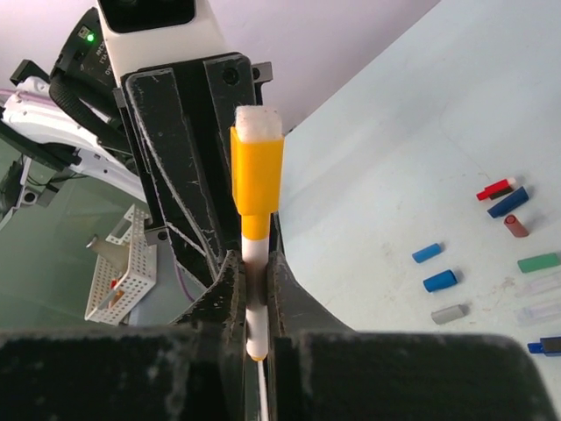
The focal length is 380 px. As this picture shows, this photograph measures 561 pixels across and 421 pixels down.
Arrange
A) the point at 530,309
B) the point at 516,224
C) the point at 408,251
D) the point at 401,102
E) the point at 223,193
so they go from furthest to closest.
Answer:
the point at 401,102, the point at 408,251, the point at 516,224, the point at 530,309, the point at 223,193

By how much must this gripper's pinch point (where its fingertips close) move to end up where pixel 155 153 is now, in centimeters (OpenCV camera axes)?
(-4.6, -4.3, 1.5)

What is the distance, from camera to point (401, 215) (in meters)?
0.50

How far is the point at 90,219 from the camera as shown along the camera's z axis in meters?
1.46

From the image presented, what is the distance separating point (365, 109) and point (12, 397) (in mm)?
687

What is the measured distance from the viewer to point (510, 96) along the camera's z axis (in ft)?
1.56

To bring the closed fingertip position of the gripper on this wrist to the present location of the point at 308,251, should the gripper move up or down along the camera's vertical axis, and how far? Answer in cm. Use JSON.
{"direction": "down", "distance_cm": 4.6}

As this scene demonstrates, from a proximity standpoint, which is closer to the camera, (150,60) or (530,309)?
(150,60)

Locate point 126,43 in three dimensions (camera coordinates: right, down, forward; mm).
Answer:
(-73, -79, 173)

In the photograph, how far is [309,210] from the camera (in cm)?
64.7

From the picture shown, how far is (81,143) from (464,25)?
0.57m

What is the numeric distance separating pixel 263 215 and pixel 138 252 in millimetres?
925

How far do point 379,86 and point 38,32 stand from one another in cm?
63.6

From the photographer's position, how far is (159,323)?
0.82m

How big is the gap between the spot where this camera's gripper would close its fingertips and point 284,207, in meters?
0.55

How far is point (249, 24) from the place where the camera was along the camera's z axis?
2.365 feet

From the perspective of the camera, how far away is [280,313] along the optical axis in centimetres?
8.5

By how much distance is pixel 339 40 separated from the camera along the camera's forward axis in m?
0.76

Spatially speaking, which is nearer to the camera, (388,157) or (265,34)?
(388,157)

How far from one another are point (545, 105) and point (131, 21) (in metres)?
0.46

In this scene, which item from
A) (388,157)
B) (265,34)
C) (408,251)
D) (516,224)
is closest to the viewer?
(516,224)

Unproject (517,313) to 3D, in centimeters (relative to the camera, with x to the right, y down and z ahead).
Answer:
(21.3, 9.3, 35.0)

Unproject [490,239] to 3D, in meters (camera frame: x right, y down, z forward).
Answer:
(0.222, 0.030, 0.410)

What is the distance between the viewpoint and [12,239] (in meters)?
1.41

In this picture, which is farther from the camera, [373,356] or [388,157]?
[388,157]

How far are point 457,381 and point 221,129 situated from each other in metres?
0.16

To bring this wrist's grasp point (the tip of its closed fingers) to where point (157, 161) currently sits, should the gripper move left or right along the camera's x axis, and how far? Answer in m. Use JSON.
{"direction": "left", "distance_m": 0.046}
